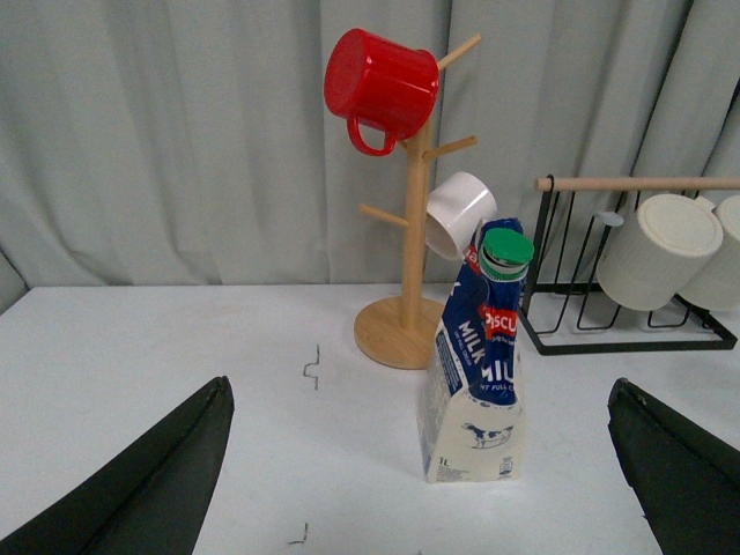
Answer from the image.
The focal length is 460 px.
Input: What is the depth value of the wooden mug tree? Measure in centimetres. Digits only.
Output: 51.5
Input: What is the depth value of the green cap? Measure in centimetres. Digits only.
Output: 26.6
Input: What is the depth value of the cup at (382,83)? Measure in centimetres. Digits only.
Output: 34.0
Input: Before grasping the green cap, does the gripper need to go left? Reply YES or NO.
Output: NO
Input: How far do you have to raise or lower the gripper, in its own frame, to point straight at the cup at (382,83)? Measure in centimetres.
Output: up 2.8
